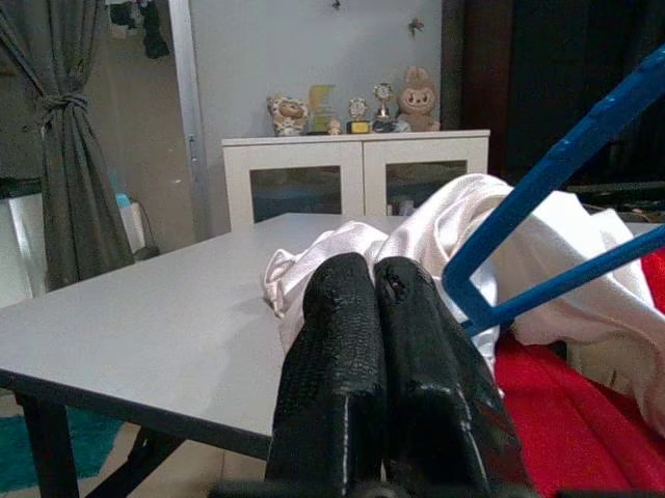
The camera sees pixel (585, 349) at a depth of 19.1 centimeters.
Comparing how far pixel (37, 48) and pixel (50, 382) are from the camera, the nearer is pixel (50, 382).
From the look of it, pixel (224, 359) is 30.0 centimeters from the camera.
Looking at pixel (160, 364) and pixel (100, 253), what sits nearer the lens is pixel (160, 364).
Relative to the camera, pixel (137, 389) sits at a depth of 26.7 centimeters.
